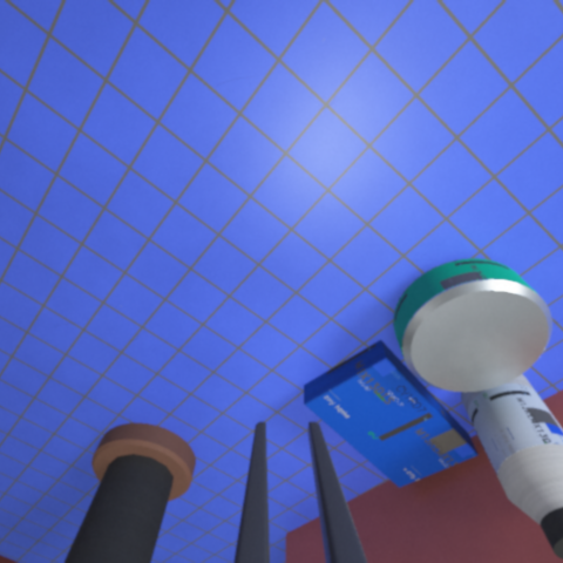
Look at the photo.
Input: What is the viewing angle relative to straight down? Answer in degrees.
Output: 30°
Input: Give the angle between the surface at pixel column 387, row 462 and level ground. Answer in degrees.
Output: 0°
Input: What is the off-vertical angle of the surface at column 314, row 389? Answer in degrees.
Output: 1°
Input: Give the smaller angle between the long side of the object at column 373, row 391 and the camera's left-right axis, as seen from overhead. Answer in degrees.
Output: 49°
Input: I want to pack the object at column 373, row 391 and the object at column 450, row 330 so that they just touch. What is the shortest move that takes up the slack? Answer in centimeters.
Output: 0.9 cm
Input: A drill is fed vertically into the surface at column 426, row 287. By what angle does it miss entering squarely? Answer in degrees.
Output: 90°
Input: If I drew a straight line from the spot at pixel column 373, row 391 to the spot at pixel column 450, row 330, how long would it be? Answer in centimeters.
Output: 7.5 cm
